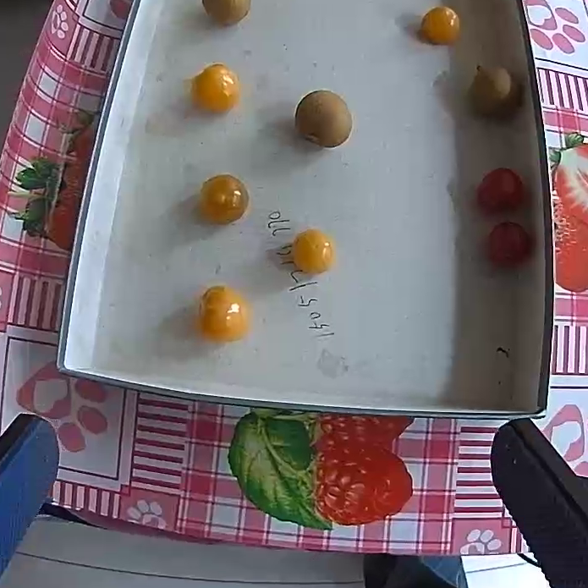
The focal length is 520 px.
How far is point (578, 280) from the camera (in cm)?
23.0
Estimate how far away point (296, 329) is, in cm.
23.4
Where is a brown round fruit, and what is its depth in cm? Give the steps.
Pixel: (320, 117)
Opposite edges: (297, 104), (351, 131)
Size in the image = √((351 − 297)² + (131 − 104)²) = 60 px
True size ≈ 2.8 cm
Depth = focal length × true size / size in the image = 520 × 2.8 / 60 = 24.3 cm
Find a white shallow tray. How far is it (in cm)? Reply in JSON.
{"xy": [424, 331], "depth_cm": 22.9}
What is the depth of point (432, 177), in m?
0.24
